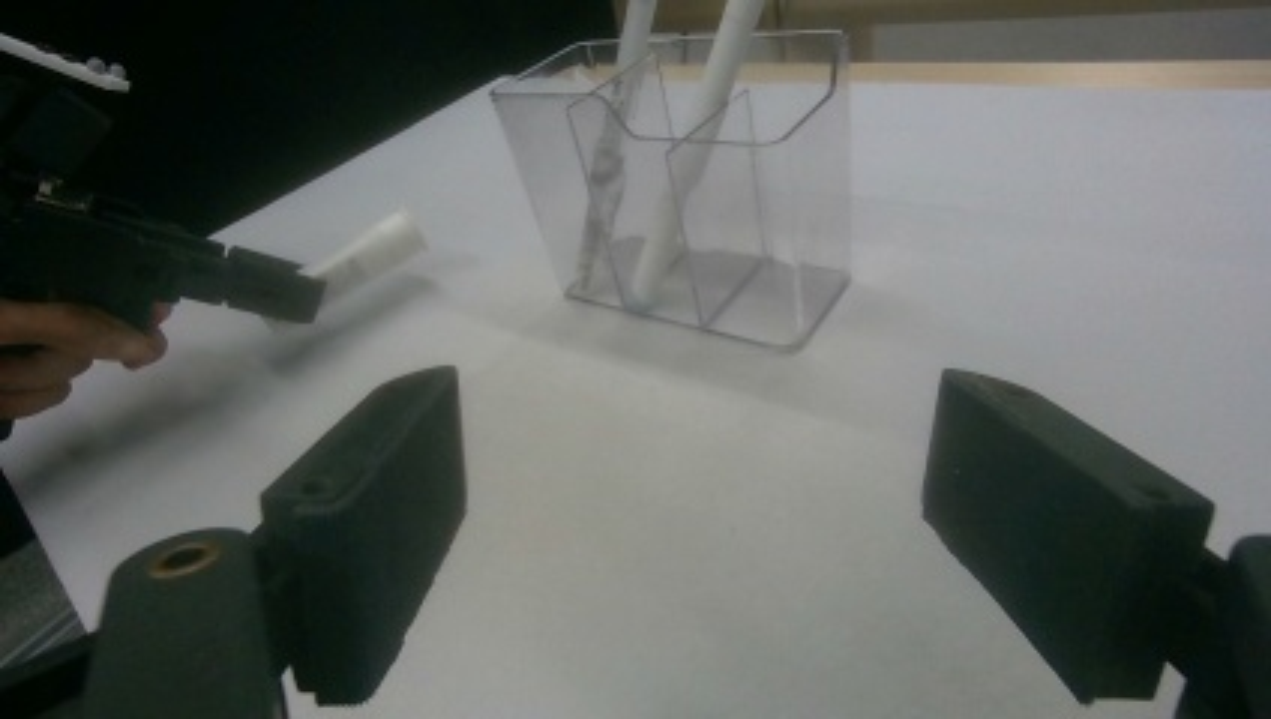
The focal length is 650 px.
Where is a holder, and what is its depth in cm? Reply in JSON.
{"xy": [780, 181], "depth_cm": 21.0}
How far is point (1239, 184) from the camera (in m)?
0.28
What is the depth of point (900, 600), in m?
0.17
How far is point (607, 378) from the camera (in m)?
0.27
